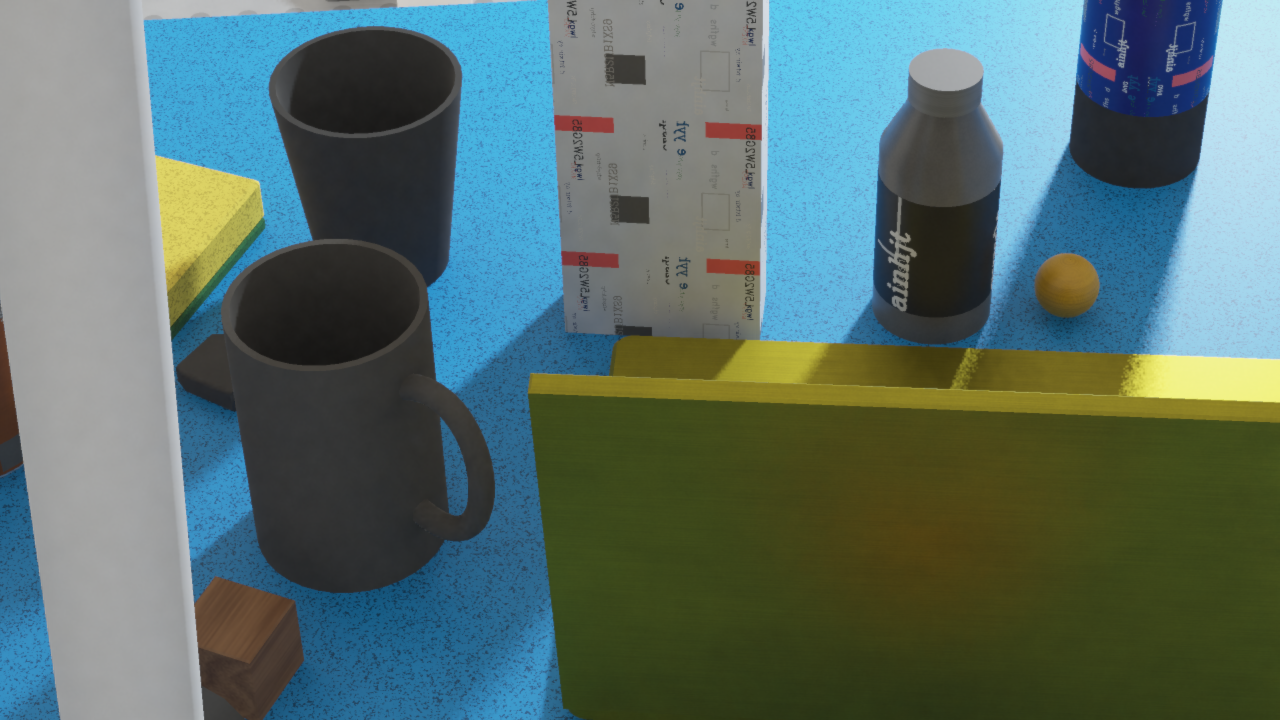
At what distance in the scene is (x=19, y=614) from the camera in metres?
1.027

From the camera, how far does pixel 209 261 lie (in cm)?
116.1

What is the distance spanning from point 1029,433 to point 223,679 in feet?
1.062

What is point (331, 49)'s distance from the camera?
1.152 meters

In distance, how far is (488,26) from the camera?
132.4 cm

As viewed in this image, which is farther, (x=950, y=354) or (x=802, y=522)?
(x=950, y=354)

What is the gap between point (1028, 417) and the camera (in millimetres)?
819

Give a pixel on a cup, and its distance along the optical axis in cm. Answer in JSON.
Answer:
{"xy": [377, 168], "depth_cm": 110.7}

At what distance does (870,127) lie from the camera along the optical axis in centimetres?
125.3

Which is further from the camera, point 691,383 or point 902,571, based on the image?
point 902,571

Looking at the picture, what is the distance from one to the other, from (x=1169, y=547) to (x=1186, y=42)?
363 millimetres

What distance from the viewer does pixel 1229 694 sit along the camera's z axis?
931mm

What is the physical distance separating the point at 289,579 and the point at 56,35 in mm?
485

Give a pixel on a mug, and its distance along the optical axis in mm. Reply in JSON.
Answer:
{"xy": [347, 422], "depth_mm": 975}

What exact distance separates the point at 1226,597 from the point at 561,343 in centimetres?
35.3

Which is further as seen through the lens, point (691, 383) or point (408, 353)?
point (408, 353)

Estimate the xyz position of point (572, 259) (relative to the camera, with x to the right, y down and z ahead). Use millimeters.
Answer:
(-28, -42, 1118)

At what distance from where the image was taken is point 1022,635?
2.994ft

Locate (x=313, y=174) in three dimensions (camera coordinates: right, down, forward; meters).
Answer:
(-0.136, -0.078, 1.118)
